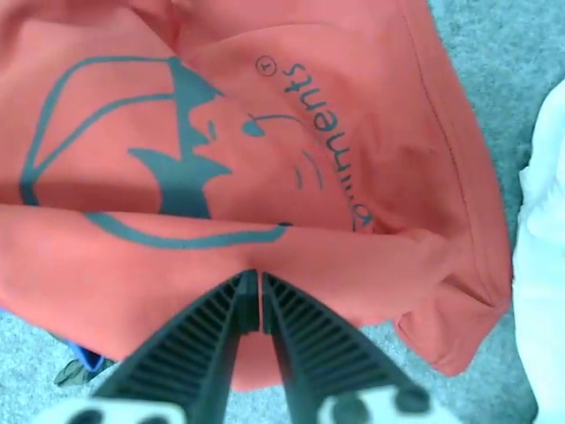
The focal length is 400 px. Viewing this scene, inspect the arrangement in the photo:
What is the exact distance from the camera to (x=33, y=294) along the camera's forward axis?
119mm

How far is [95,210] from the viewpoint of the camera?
0.143 meters

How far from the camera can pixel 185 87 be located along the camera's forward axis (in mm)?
167

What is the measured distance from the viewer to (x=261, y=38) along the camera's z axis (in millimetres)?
226

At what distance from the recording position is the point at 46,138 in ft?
0.480

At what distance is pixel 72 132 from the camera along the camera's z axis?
0.482ft

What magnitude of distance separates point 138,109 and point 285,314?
0.097 meters

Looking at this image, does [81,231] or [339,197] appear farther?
[339,197]

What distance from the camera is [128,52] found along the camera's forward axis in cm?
16.9

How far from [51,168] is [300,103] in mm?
130

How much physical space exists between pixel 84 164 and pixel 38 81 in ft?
0.130

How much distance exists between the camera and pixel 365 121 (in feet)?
0.749

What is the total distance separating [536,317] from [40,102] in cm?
27.4

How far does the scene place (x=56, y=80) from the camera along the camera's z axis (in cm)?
15.3

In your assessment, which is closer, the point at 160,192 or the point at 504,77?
the point at 160,192

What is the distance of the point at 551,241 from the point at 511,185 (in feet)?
0.132

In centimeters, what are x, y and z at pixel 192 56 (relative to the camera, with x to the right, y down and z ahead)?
(-4.6, -8.5, 22.2)

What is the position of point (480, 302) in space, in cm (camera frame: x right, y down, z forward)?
(11.7, 5.3, 22.9)

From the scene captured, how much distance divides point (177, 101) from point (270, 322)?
3.77 inches

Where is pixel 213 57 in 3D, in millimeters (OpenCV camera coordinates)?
(-34, -84, 222)

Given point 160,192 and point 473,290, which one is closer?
point 160,192
